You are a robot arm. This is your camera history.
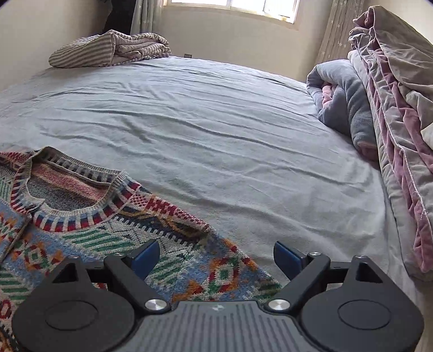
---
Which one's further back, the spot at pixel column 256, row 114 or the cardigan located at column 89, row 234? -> the spot at pixel column 256, row 114
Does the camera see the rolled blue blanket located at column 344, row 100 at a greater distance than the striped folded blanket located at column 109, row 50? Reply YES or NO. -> NO
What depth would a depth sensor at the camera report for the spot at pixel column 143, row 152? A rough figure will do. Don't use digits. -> twenty-nine centimetres
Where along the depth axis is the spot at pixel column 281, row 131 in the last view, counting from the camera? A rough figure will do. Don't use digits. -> forty-two centimetres
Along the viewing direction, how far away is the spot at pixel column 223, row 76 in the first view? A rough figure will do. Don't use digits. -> seventy-five centimetres
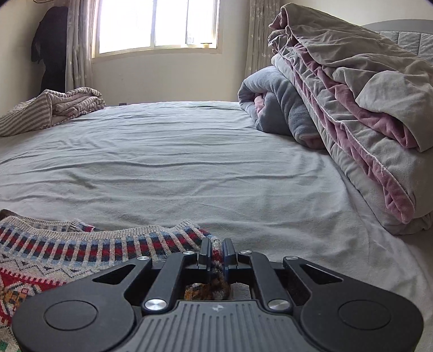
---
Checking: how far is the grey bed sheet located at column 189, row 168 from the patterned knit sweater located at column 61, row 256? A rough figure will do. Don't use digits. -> twenty-four centimetres
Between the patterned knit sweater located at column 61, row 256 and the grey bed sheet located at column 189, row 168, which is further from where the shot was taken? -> the grey bed sheet
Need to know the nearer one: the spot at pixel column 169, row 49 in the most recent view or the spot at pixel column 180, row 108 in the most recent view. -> the spot at pixel column 180, row 108 in the most recent view
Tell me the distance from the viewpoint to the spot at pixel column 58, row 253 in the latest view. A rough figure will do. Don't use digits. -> fourteen centimetres
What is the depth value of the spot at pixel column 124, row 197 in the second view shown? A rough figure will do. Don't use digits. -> twenty-six centimetres
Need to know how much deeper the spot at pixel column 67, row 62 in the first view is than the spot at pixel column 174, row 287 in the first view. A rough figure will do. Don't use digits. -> sixty centimetres
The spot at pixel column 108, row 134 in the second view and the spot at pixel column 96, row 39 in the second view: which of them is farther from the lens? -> the spot at pixel column 96, row 39 in the second view
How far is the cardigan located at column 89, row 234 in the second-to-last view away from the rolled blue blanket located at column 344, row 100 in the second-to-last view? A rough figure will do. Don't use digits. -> sixty-three centimetres
